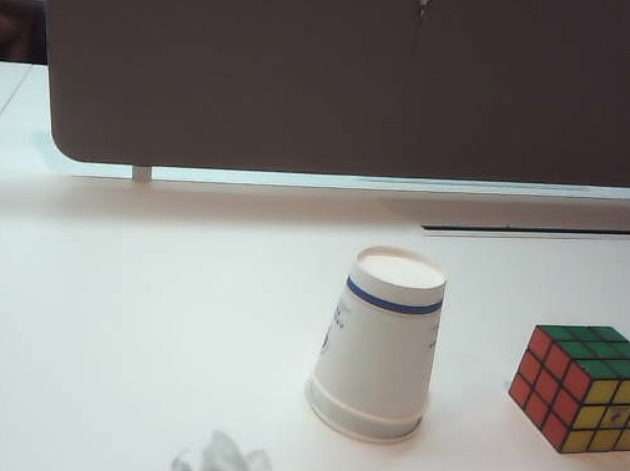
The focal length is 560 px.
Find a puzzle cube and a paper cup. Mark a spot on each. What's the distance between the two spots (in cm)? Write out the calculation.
Puzzle cube: pixel (581, 389), depth ≈ 32.8 cm
Paper cup: pixel (379, 344), depth ≈ 31.3 cm
Gap in the image plane ≈ 12.3 cm
Depth gap = 32.8 - 31.3 = 1.5 cm
Distance = √(gap in the image plane² + depth gap²) = √(12.3² + 1.5²) = 12.4 cm
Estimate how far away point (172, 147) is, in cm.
66.8
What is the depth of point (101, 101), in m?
0.63
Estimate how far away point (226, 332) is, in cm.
42.0
